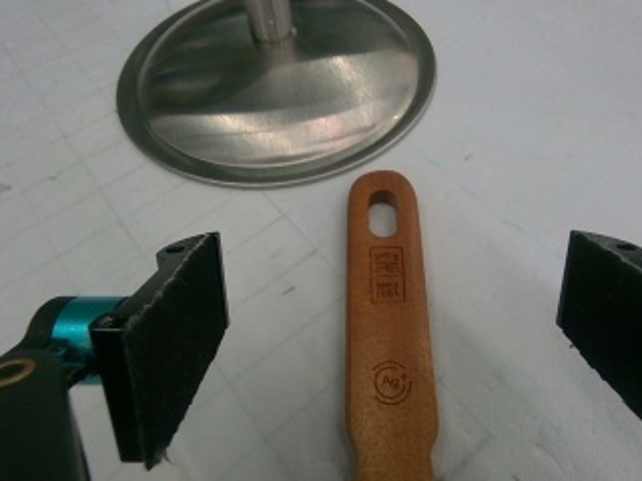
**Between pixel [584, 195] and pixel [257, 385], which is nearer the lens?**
Pixel [257, 385]

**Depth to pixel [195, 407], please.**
12.5 cm

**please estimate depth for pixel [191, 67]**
20.1 cm

